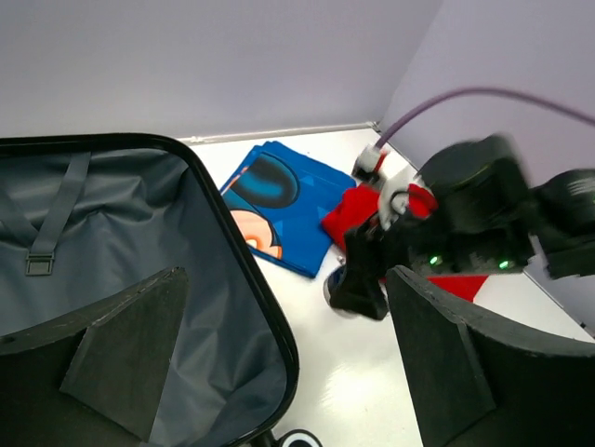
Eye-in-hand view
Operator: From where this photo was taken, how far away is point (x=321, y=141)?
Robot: Approximately 877 mm
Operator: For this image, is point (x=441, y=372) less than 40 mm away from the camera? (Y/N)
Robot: N
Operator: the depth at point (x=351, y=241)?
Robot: Approximately 352 mm
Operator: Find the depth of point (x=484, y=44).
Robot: Approximately 782 mm
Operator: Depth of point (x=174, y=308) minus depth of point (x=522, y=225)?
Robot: Approximately -154 mm
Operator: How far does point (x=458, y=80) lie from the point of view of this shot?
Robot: Approximately 846 mm
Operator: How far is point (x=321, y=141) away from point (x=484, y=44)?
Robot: Approximately 410 mm
